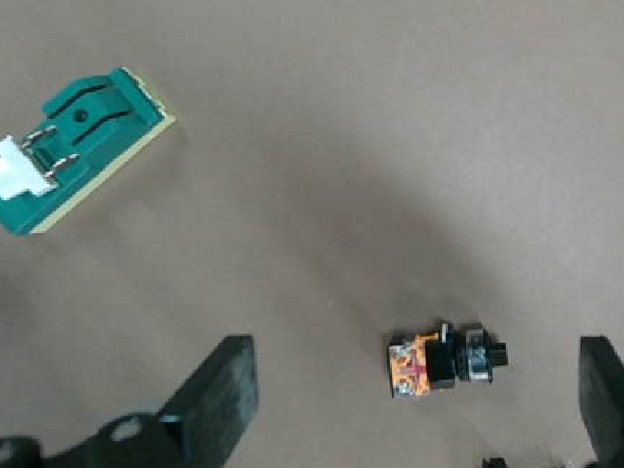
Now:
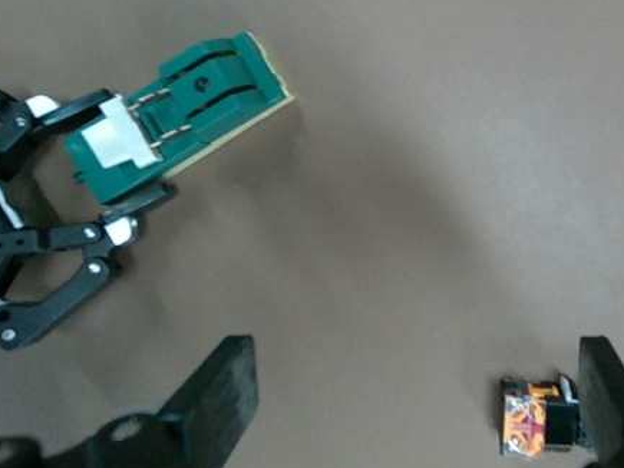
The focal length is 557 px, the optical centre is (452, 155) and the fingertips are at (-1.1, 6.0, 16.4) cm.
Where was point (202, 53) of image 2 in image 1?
[78, 90]
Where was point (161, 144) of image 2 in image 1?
[54, 172]
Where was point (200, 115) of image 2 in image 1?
[82, 142]
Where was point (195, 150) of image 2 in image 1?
[91, 174]
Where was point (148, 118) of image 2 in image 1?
[42, 153]
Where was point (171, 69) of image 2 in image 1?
[52, 107]
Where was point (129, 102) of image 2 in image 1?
[22, 141]
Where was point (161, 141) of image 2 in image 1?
[53, 170]
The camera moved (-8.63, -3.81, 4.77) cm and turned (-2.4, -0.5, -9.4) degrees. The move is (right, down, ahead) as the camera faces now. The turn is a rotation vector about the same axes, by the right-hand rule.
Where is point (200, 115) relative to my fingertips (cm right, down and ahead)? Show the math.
In image 1: (82, 142)
Lens distortion: small
Corrected for the turn = (82, 142) rotated by (2.4, 0.5, 9.4) degrees = (96, 59)
Disparity in x = 96 - 200 = -104 px
Pixels from centre = 96 - 452 = -356 px
Depth = (focal length · move right - pixels from centre · move ahead) / disparity = (557 · (-8.63) - (-356) · 4.77) / (-104) = (-4806.91 - (-1698.12)) / (-104) = -3108.79 / (-104) = 29.9 cm
Right of the camera ≈ -13.7 cm
Down from the camera ≈ -2.2 cm
From the fingertips = (right, down, depth) - fingertips = (-13.7, -2.2, 29.9) - (-1.1, 6.0, 16.4) = (-12.6, -8.2, 13.5) cm
Between the fingers? no
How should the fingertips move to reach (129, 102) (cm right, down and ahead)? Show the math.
In image 1: (22, 141)
Lens distortion: small
Corrected for the turn = (22, 141) rotated by (2.4, 0.5, 9.4) degrees = (38, 48)
Disparity in x = 38 - 129 = -91 px
Pixels from centre = 38 - 452 = -414 px
Depth = (focal length · move right - pixels from centre · move ahead) / disparity = (557 · (-8.63) - (-414) · 4.77) / (-91) = (-4806.91 - (-1974.78)) / (-91) = -2832.13 / (-91) = 31.1 cm
Right of the camera ≈ -18.2 cm
Down from the camera ≈ -3.0 cm
From the fingertips = (right, down, depth) - fingertips = (-18.2, -3.0, 31.1) - (-1.1, 6.0, 16.4) = (-17.1, -9.0, 14.7) cm
Between the fingers? no
